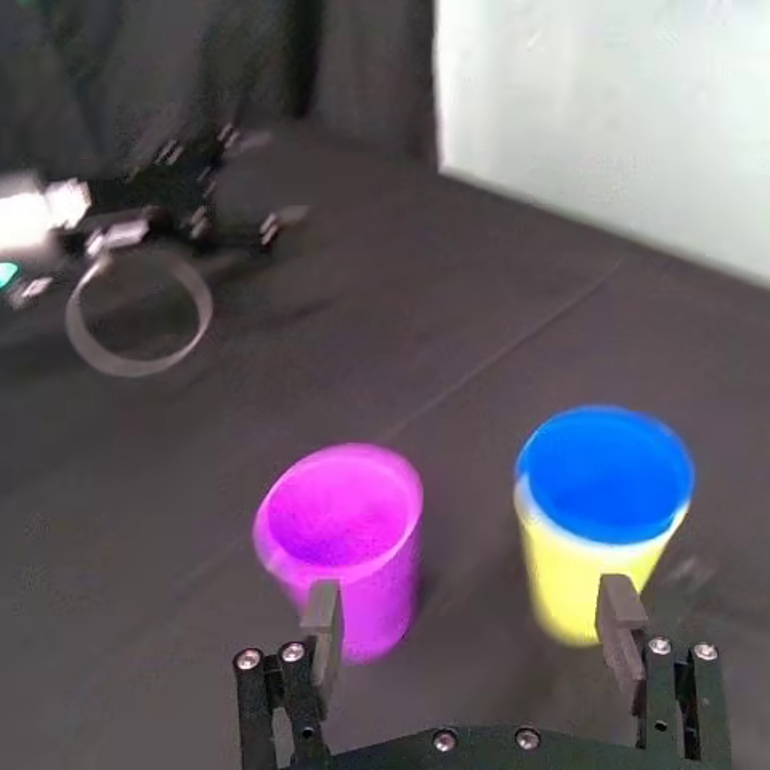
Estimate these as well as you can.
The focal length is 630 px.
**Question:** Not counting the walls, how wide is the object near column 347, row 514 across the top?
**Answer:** Around 0.060 meters.

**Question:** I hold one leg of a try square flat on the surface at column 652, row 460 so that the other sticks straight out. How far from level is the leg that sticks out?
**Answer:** Around 13°.

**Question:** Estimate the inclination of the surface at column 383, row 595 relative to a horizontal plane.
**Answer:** Around 82°.

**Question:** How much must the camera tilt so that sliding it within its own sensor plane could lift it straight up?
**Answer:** Around 40°.

